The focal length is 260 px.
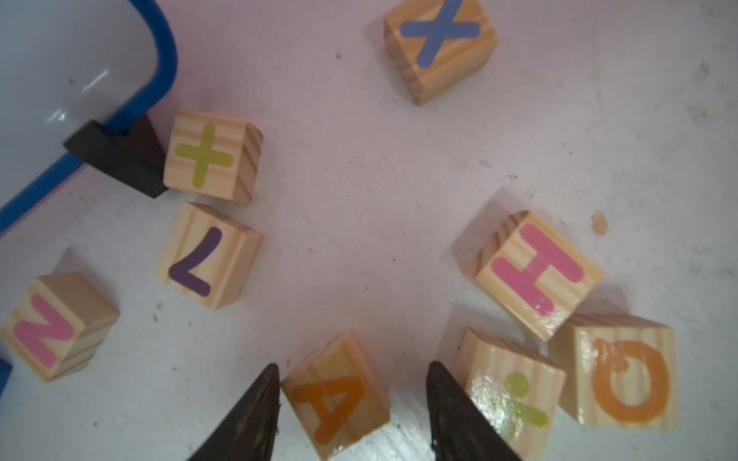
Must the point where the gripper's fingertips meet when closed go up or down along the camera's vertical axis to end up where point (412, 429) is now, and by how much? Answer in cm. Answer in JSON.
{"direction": "down", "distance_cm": 2.5}

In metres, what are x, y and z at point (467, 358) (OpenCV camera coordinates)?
(0.040, 0.044, 0.095)

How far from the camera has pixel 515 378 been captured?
89mm

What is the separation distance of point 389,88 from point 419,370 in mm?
112

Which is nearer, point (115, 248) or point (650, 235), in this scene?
point (650, 235)

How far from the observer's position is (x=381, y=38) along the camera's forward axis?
0.113 m

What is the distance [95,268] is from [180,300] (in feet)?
0.148

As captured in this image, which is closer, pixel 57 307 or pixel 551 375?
pixel 551 375

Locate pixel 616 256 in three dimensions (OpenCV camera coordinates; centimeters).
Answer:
(10.1, 1.0, 10.1)

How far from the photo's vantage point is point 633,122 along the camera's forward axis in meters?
0.102

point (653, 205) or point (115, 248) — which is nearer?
point (653, 205)

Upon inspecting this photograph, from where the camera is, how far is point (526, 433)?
8.7cm

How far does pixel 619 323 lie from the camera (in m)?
0.090

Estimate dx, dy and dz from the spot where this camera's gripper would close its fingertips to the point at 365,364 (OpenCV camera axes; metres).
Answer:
(0.002, -0.003, 0.004)

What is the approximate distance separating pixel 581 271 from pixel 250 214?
0.425ft

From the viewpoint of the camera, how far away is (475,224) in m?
0.106

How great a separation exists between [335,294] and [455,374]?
0.055m

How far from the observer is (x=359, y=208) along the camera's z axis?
0.366ft

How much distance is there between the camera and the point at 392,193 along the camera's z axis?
11.0cm

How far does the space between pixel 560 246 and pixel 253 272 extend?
0.120 m

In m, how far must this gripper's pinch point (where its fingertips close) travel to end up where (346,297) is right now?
0.029

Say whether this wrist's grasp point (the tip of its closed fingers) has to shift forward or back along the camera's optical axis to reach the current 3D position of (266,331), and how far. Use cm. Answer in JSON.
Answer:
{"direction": "forward", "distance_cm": 1.8}

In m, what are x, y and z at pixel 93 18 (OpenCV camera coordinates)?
(-0.084, -0.062, 0.081)

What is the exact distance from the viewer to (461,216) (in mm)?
107

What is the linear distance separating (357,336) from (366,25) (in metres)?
0.126
